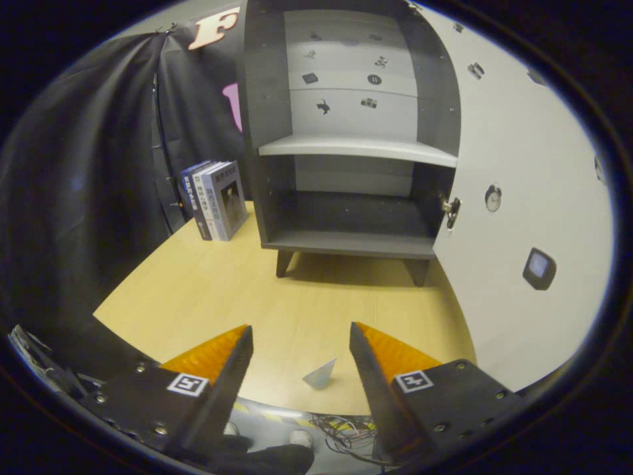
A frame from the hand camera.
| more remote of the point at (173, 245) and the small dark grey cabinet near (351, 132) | the point at (173, 245) |
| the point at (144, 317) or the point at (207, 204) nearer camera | the point at (144, 317) |
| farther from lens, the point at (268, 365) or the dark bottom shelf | the dark bottom shelf |
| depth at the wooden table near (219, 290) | 18.2 in |
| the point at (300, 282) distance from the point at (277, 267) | 2.5 in |
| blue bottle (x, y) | blue bottle not found |
